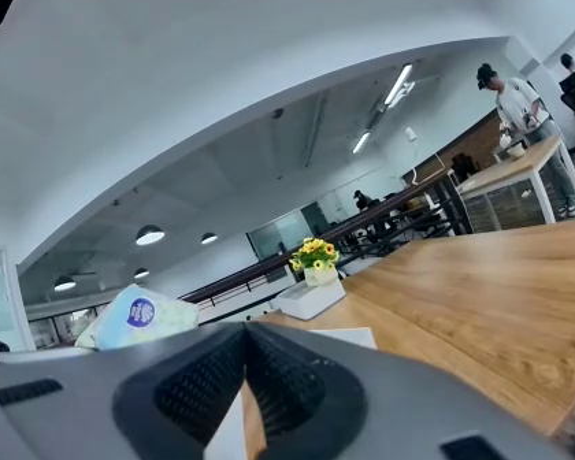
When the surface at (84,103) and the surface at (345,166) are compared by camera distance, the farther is the surface at (345,166).
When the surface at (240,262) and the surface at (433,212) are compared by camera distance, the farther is the surface at (240,262).
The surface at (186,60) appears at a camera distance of 1.57 m.
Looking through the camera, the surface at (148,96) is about 1.52 m away.
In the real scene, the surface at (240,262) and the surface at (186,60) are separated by 5.38 m, point to point.
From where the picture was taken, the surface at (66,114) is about 1.44 m away.
